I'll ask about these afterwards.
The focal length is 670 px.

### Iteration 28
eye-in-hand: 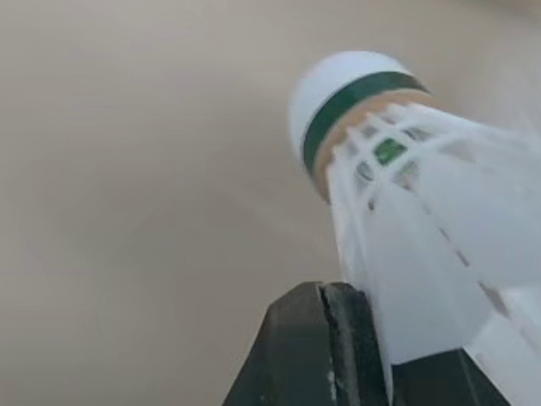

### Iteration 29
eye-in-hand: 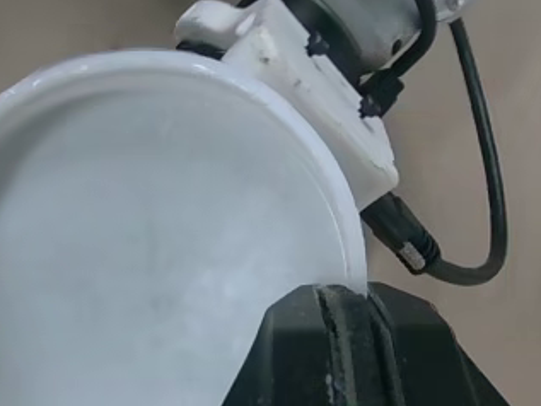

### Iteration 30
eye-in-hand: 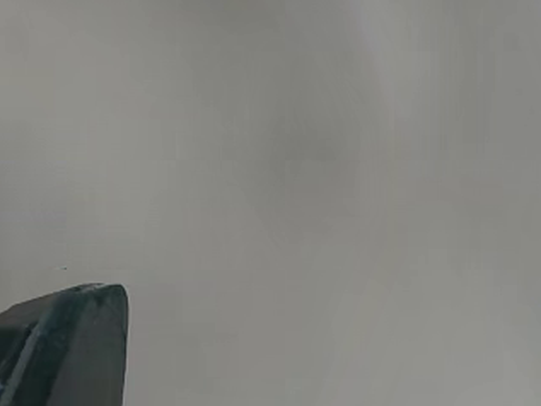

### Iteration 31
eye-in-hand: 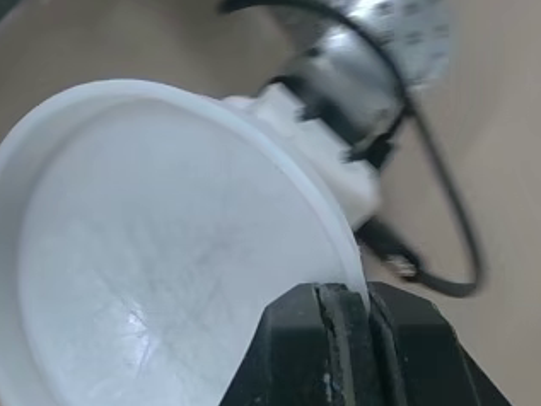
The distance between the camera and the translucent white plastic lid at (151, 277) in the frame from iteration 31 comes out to 4.7 in.
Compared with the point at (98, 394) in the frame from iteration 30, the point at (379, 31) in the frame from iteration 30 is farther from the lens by 4.6 in.
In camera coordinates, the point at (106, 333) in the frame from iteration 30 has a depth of 3.5 in.
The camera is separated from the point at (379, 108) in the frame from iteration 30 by 7.5 in.
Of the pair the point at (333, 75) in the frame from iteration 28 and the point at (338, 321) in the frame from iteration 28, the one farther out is the point at (333, 75) in the frame from iteration 28.
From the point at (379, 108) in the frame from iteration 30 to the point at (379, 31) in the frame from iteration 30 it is 1.0 in.
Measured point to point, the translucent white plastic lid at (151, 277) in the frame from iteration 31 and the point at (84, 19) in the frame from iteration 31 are 8.5 in apart.
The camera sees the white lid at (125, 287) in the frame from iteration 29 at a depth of 4.1 in.
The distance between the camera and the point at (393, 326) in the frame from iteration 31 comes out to 2.9 in.
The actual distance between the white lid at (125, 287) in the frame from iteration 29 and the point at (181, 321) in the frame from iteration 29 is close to 0.4 in.
